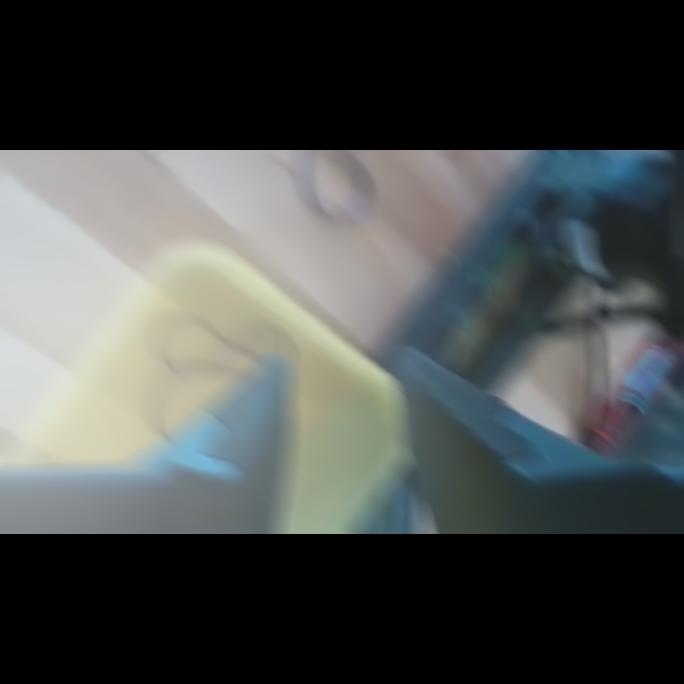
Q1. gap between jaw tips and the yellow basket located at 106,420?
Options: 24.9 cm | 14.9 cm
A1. 14.9 cm

